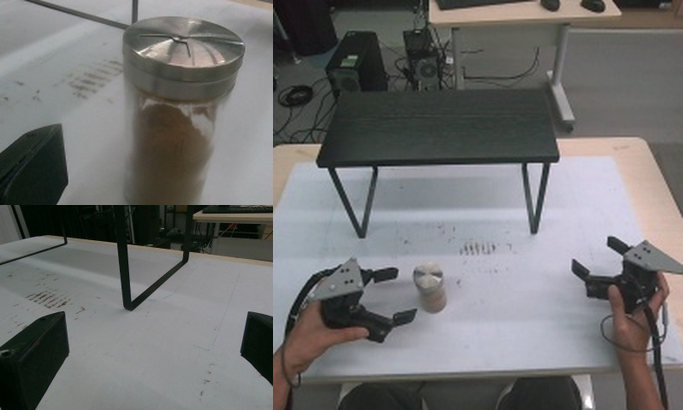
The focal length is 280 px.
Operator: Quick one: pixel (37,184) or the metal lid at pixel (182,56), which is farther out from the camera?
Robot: Of the metal lid at pixel (182,56) and pixel (37,184), the one sitting further away is the metal lid at pixel (182,56).
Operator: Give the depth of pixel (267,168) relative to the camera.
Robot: Seen from the camera, pixel (267,168) lies at a depth of 18.8 centimeters.
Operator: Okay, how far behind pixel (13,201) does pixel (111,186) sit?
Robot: Along the optical axis, pixel (111,186) is offset behind pixel (13,201) by 10.7 centimeters.
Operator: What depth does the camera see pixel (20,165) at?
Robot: In this image, the depth of pixel (20,165) is roughly 7.0 centimeters.
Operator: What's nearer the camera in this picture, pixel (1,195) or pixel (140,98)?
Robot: In the comparison between pixel (1,195) and pixel (140,98), the closer to the camera is pixel (1,195).
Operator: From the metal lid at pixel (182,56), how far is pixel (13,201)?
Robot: In the real scene, the metal lid at pixel (182,56) and pixel (13,201) are separated by 6.9 centimeters, point to point.
